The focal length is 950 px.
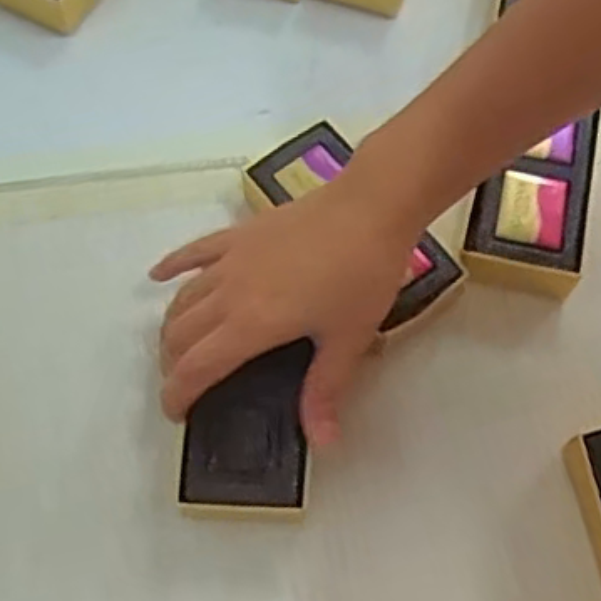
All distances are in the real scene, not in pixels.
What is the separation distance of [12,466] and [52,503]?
0.029 metres

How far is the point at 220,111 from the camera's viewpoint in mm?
537

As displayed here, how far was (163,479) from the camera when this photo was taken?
0.449 metres

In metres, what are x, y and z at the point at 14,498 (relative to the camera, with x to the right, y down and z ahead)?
(-0.132, 0.090, 0.445)

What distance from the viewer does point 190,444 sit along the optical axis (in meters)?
0.429

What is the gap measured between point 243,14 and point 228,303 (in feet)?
0.747

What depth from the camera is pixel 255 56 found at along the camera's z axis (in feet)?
1.797

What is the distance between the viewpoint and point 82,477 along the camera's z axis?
0.450 metres

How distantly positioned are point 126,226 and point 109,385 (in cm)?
8.6

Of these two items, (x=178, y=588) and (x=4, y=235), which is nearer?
(x=178, y=588)

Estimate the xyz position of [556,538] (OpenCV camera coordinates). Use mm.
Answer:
(114, 104, 442)

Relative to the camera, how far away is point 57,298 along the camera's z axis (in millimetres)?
494

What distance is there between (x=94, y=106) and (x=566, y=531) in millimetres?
335

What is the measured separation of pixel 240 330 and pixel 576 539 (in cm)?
17.9

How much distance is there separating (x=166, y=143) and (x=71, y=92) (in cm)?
6.8

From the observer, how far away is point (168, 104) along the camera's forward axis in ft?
1.769

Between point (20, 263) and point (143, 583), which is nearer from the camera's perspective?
point (143, 583)

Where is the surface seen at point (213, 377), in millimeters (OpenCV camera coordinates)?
(-37, 32, 406)

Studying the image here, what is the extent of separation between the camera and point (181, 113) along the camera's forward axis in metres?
0.537

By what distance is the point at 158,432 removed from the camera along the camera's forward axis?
0.457m

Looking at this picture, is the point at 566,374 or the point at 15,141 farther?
the point at 15,141
